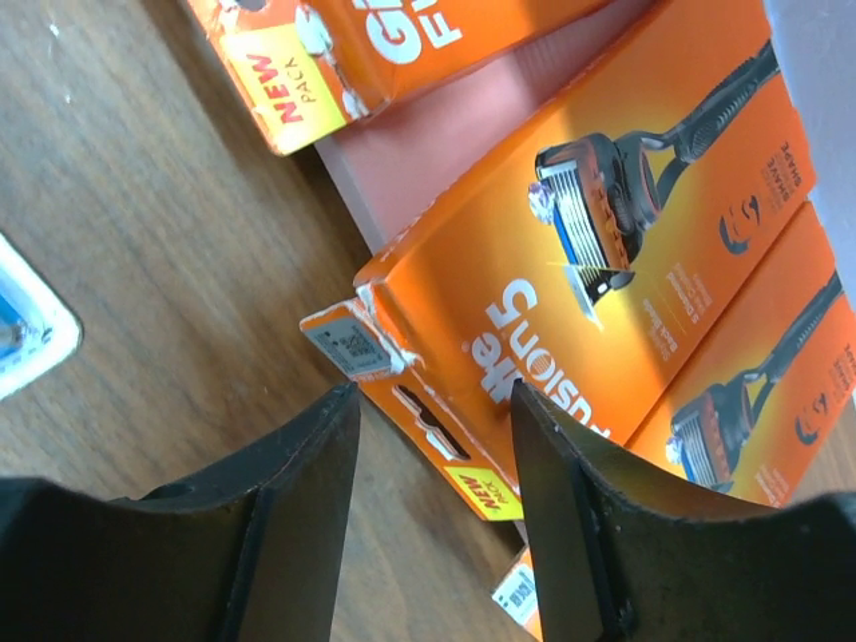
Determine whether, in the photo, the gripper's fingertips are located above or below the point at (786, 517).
above
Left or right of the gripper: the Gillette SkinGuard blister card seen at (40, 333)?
left
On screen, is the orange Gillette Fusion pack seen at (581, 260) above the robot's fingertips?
yes
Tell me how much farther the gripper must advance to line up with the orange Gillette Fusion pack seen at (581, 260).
about 34 millimeters
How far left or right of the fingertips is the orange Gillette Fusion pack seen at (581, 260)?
44 millimeters to the right
